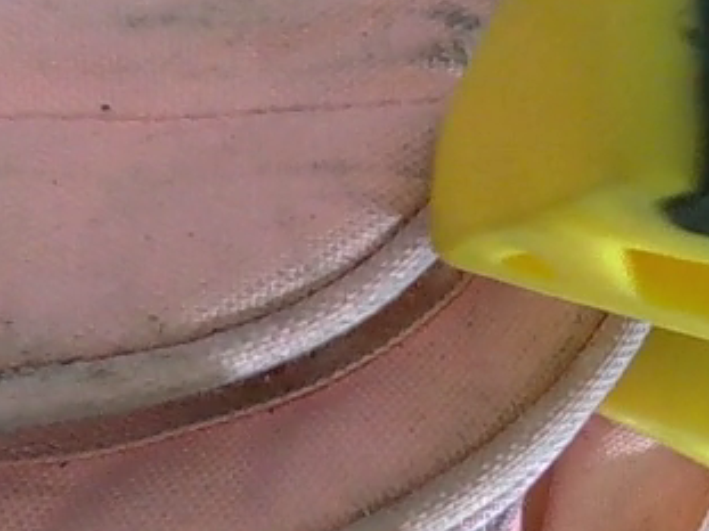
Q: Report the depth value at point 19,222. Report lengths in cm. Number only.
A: 10.4
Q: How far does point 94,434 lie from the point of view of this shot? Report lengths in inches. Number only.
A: 3.7
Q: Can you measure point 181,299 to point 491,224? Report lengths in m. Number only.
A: 0.039
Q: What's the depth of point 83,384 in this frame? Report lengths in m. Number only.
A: 0.093
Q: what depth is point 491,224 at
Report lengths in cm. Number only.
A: 6.9
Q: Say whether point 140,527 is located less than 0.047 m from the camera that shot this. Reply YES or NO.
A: NO
